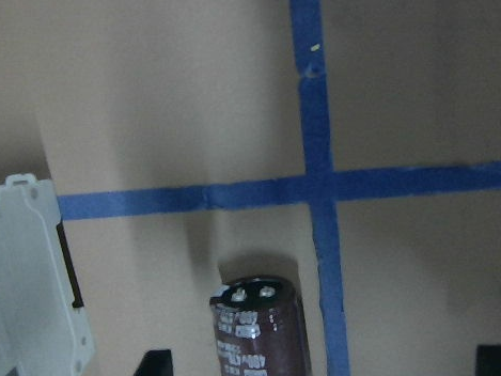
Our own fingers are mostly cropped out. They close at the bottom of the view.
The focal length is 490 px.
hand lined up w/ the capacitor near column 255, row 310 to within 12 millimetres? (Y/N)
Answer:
N
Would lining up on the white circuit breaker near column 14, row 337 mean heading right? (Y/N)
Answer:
N
